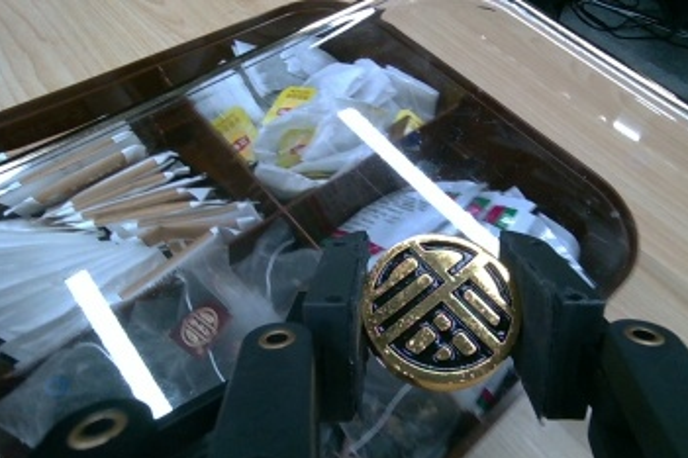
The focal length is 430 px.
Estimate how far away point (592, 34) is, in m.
1.529
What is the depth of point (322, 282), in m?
0.078
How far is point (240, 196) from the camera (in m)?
0.212
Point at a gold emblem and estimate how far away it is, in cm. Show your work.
Location: (440, 318)
Edges: (421, 236), (456, 388)
Span in the image = √((456 - 421)² + (388 - 236)²) = 156 px
Physical span ≈ 3.2 cm
Depth = focal length · physical span / span in the image = 430 · 3.2 / 156 = 8.8 cm
